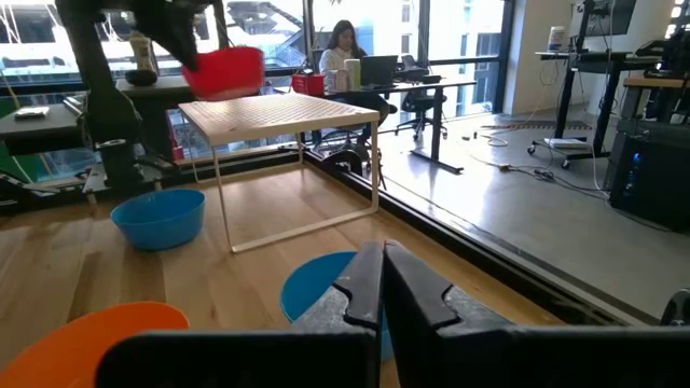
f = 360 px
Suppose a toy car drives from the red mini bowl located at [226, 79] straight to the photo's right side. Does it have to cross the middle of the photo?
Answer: yes
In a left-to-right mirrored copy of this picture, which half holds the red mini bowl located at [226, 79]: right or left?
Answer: right
